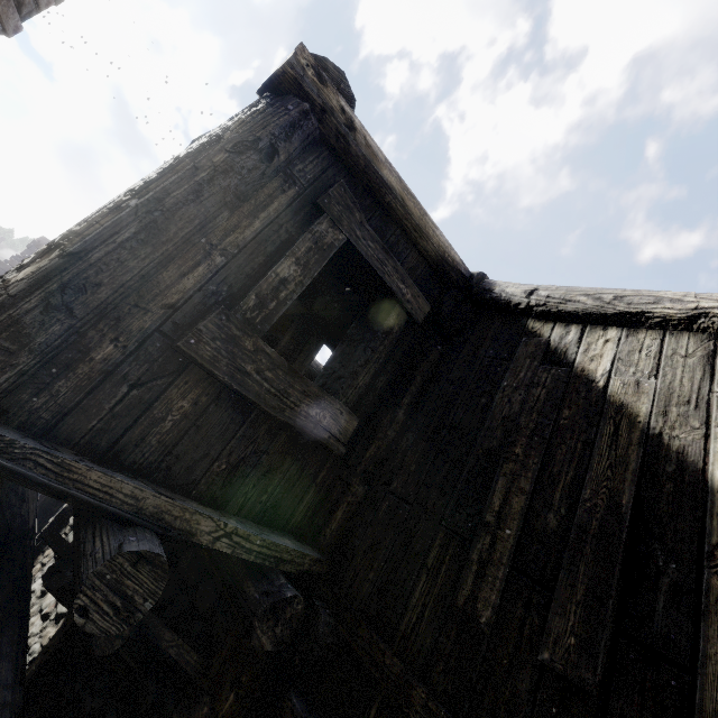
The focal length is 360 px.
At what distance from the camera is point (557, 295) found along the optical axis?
2.92 m

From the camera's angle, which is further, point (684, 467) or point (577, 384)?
point (577, 384)

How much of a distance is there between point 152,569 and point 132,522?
24 centimetres

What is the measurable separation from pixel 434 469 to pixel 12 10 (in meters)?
11.3

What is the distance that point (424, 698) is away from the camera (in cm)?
166

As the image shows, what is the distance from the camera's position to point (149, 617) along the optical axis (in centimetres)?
257

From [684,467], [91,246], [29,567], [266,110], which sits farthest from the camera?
[29,567]

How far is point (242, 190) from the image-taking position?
2.03 m

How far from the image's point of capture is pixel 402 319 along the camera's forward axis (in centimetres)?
301

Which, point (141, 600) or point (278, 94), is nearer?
point (141, 600)

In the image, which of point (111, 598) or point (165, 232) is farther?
point (165, 232)

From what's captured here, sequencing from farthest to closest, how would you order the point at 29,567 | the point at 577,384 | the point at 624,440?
the point at 29,567 > the point at 577,384 > the point at 624,440

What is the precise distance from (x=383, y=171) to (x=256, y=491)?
244 centimetres

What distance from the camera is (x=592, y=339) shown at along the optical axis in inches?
101

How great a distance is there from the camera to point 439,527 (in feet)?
7.28

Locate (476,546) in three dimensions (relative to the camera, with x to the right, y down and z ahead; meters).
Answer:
(0.65, 1.05, 2.00)

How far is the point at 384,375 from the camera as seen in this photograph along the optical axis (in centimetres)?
299

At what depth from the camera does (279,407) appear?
2.21 m

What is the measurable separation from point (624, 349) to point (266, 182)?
2515 mm

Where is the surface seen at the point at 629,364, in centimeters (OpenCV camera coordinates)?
(171, 3, 226)

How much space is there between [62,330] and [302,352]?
10.7 ft

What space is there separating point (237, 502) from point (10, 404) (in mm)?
1178

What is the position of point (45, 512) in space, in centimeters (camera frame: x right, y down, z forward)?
(-601, 293, 688)
